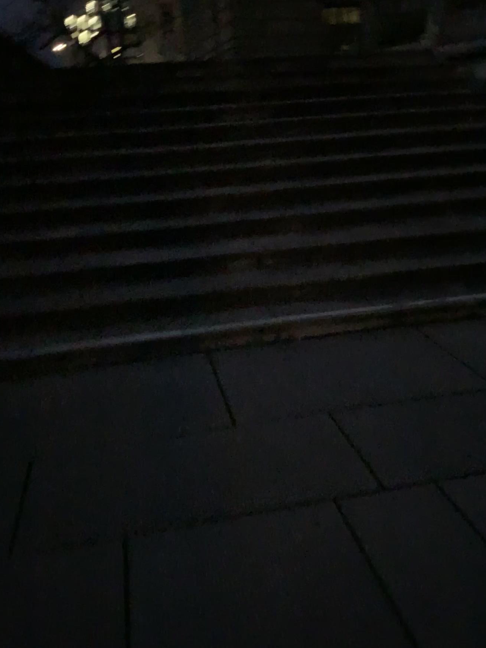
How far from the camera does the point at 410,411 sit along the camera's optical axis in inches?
106

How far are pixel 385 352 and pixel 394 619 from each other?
187 centimetres

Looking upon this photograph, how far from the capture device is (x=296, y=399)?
9.30 feet

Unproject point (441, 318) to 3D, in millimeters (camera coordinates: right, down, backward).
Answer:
(1261, -31, -3733)

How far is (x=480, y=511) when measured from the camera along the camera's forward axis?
2036 millimetres

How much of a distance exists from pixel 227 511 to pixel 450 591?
0.75 metres

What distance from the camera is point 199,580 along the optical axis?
178 centimetres

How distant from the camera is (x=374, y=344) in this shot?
347cm

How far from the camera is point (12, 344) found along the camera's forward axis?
3349 millimetres

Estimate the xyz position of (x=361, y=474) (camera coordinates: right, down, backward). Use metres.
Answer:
(0.45, 0.57, -2.24)

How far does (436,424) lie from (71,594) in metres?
1.61

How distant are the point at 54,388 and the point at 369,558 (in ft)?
6.06

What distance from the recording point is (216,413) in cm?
272

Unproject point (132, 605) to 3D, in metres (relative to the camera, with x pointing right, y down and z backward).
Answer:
(-0.31, 0.80, -1.70)

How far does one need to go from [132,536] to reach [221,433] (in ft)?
2.27

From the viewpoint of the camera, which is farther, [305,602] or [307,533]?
[307,533]

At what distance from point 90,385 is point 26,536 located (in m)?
1.14

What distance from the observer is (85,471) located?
230 cm

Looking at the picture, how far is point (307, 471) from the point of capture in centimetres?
227
